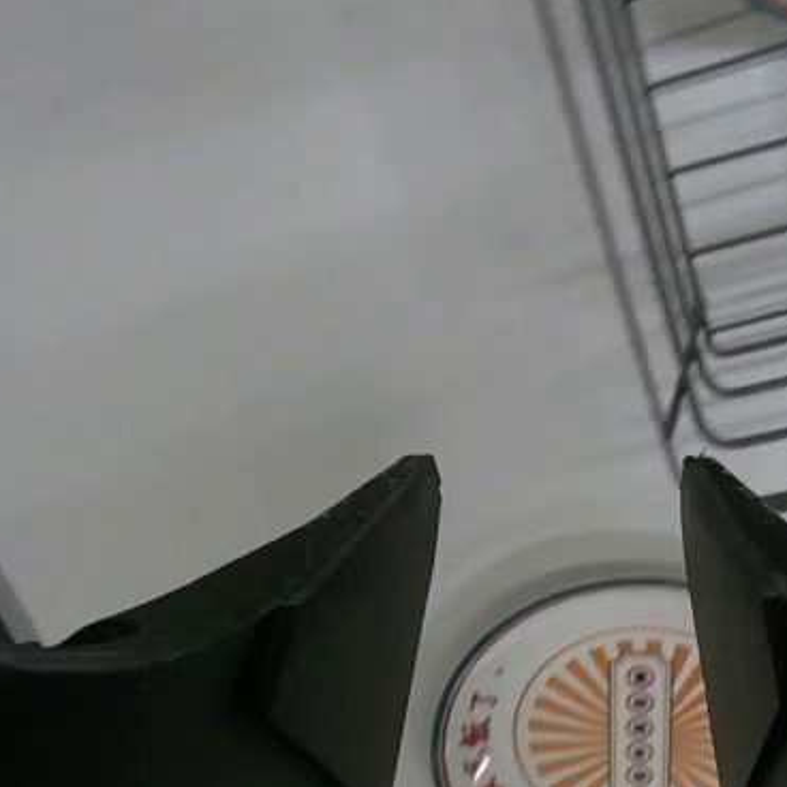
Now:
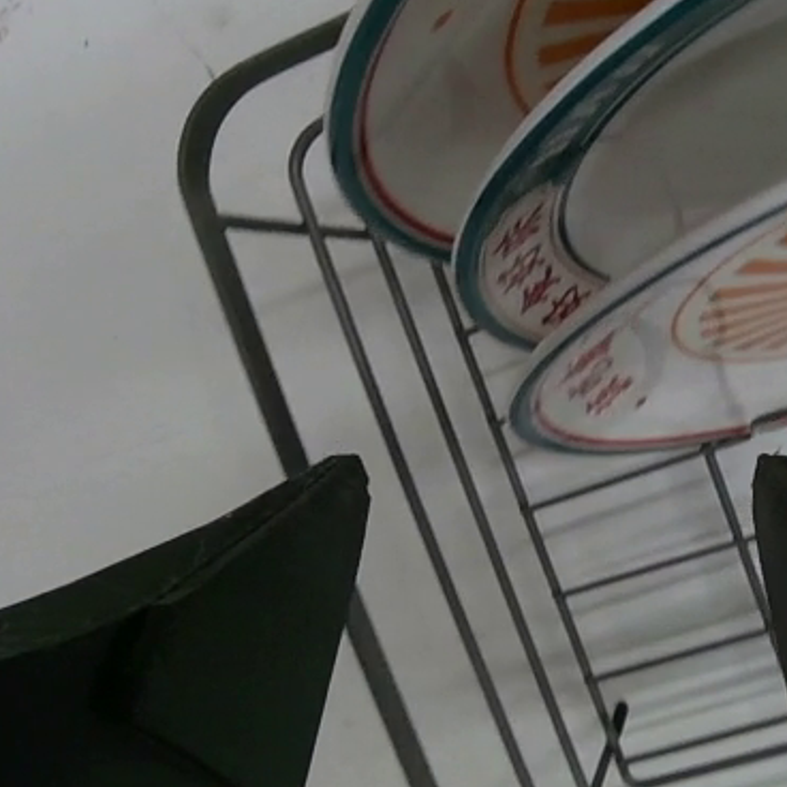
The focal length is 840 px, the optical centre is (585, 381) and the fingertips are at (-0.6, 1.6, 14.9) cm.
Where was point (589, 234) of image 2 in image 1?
out of view
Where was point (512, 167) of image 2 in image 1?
out of view
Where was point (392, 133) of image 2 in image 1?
out of view
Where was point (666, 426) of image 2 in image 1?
out of view
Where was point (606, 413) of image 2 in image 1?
out of view
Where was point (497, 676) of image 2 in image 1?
[618, 259]
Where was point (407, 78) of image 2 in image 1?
out of view
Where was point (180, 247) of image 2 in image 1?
out of view
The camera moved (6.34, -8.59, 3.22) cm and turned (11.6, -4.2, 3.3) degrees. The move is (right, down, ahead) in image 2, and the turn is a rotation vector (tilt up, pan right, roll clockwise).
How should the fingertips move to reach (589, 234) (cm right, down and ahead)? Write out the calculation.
Match in image 1: out of view, so can't triangulate
Depth by eye: about 17.8 cm
Right of the camera = (x - centre x) * depth / focal length = (589 - 585) * 17.8 / 840 = 0.1 cm
Down from the camera = (y - centre y) * depth / focal length = (234 - 381) * 17.8 / 840 = -3.1 cm
Offset = (right, down, depth) - fingertips = (0.1, -3.1, 17.8) - (-0.6, 1.6, 14.9) = (0.7, -4.7, 2.9) cm
Would closing now pinch that exact spot? no
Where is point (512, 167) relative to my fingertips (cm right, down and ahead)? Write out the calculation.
Match in image 1: out of view, so can't triangulate
Depth by eye: about 13.2 cm
Right of the camera = (x - centre x) * depth / focal length = (512 - 585) * 13.2 / 840 = -1.1 cm
Down from the camera = (y - centre y) * depth / focal length = (167 - 381) * 13.2 / 840 = -3.4 cm
Offset = (right, down, depth) - fingertips = (-1.1, -3.4, 13.2) - (-0.6, 1.6, 14.9) = (-0.5, -5.0, -1.7) cm
Would closing now pinch that exact spot? no
